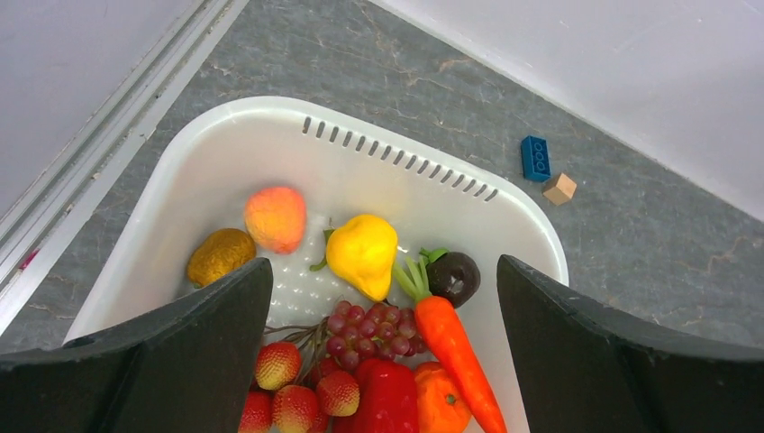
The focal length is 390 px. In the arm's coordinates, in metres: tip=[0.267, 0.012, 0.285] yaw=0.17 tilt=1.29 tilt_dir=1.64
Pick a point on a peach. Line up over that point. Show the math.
Peach: pixel (274, 207)
Spot straight below the gripper: (298, 332)
Gap right in the picture ~ -0.036 m
Gap up in the picture ~ 0.109 m
Picture right, in the arm's axes = (cos(yaw), sin(yaw)) = (cos(0.17), sin(0.17)) = (0.986, 0.169)
Picture up, in the arm's axes = (-sin(yaw), cos(yaw)) = (-0.169, 0.986)
Move = gap right * picture right + gap up * picture up = -0.036 * (0.986, 0.169) + 0.109 * (-0.169, 0.986) = (-0.054, 0.101) m
Target = tip + move = (0.267, 0.012) + (-0.054, 0.101) = (0.213, 0.113) m
Length of the move = sqrt((-0.054)**2 + 0.101**2) = 0.115 m
Already lined up (within 0.02 m)? 0.115 >= 0.02, so no
